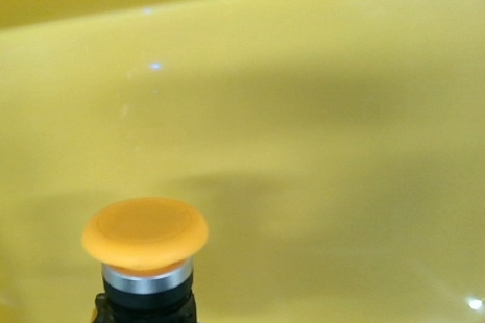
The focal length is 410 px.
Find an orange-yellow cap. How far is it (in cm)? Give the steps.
Position in the image: (138, 235)
Endpoints: (82, 235), (208, 235)
Size in the image = 208 - 82 = 126 px
True size ≈ 3.9 cm
Distance = focal length × true size / size in the image = 410 × 3.9 / 126 = 12.7 cm
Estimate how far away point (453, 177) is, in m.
0.203
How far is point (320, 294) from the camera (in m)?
0.225
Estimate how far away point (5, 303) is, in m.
0.219
